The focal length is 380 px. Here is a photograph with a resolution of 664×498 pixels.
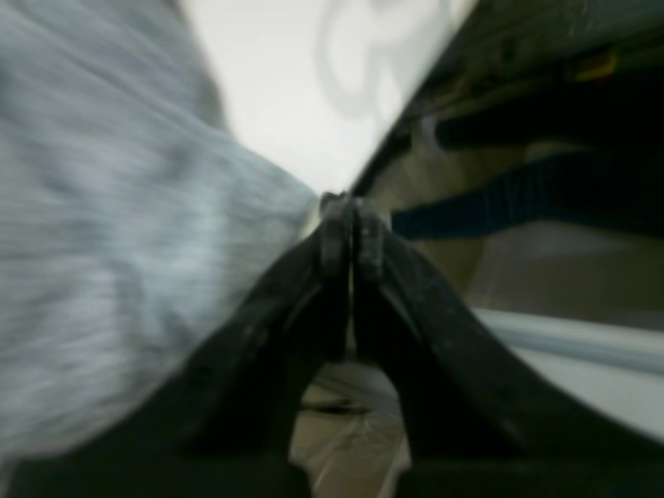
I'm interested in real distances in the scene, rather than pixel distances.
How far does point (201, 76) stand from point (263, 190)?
0.043m

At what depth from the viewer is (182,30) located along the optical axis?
125 millimetres

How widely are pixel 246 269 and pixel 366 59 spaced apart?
0.376ft

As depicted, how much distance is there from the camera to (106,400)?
11.5 centimetres

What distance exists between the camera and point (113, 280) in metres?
0.115

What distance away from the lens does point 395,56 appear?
0.191 metres

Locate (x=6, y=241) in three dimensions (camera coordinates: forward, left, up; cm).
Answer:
(10.0, 8.2, 0.2)

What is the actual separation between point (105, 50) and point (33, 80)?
0.068ft

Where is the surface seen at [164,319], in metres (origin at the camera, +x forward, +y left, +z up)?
(0.125, 0.054, -0.023)

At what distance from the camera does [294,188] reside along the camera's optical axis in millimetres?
155

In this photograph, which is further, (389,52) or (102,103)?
(389,52)

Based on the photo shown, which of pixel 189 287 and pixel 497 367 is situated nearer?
pixel 497 367

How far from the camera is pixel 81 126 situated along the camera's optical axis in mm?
109

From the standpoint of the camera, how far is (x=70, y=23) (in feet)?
0.349

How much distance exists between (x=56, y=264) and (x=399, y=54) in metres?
0.175

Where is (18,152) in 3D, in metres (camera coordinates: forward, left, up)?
(0.101, 0.080, 0.025)

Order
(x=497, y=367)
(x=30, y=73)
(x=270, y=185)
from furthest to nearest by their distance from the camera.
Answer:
(x=270, y=185)
(x=30, y=73)
(x=497, y=367)

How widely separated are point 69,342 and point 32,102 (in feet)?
0.213

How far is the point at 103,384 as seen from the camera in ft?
0.376

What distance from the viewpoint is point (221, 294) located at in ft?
0.445

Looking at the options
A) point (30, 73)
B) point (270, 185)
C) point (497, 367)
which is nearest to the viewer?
point (497, 367)
